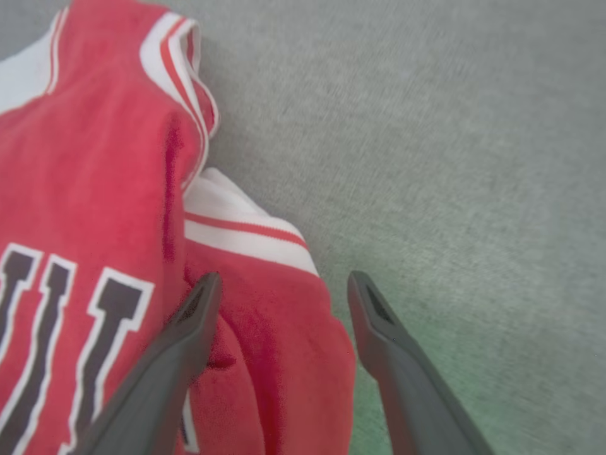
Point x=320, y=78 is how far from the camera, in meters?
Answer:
0.158 meters
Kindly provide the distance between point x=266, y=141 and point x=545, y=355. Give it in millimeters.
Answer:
145 millimeters
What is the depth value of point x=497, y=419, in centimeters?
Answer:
11.9 centimeters
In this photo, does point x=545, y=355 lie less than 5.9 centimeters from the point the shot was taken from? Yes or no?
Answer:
No
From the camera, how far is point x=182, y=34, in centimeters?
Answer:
11.9 centimeters
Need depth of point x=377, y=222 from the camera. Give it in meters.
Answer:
0.137 meters
